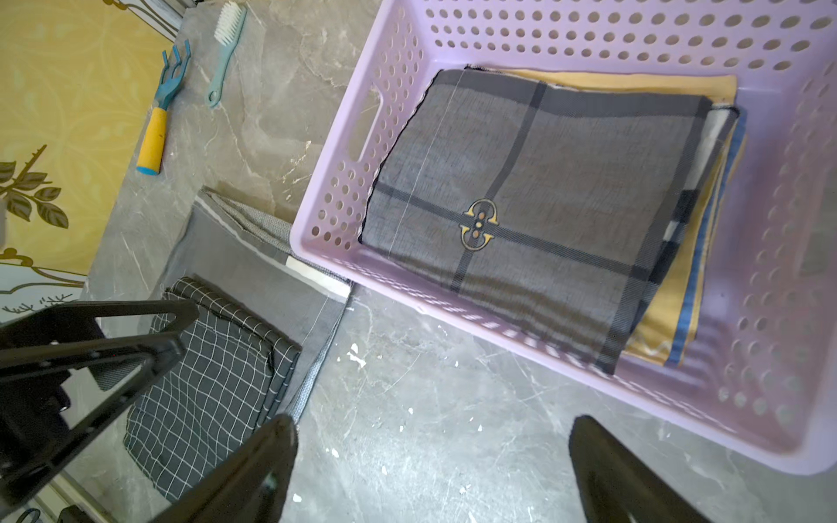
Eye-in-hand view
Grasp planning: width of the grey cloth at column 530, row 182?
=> The grey cloth at column 530, row 182: about 21.8 cm.
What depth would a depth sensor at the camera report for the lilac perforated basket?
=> Estimated at 17.2 cm.
